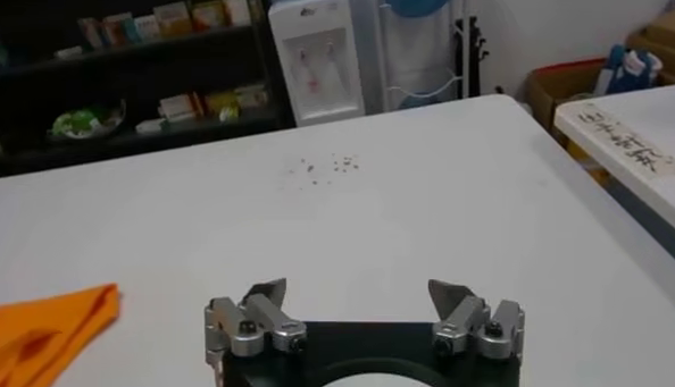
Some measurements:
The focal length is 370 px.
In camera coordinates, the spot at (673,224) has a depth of 30.1 centimeters.
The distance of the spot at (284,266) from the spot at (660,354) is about 31.4 centimeters.
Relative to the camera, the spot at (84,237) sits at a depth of 51.4 centimeters.
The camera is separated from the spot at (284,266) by 39.3 centimeters.
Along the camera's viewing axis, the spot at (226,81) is 184.0 centimeters out.
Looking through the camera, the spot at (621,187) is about 39.3 centimeters away.
